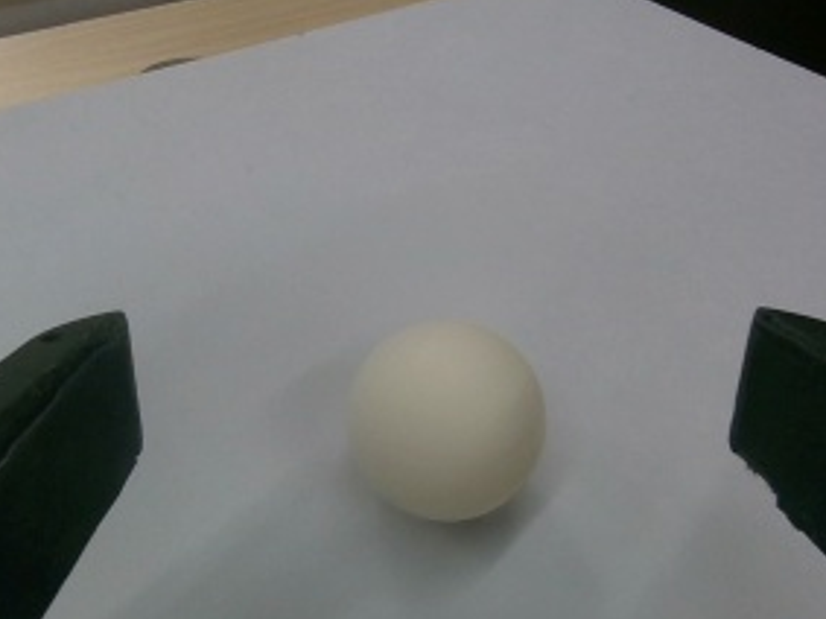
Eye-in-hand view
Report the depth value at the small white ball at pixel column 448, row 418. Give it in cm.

11 cm

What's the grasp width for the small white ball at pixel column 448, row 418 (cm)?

4 cm

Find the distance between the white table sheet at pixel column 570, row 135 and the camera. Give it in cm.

24 cm

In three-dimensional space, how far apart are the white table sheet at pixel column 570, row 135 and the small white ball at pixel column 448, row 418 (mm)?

168 mm

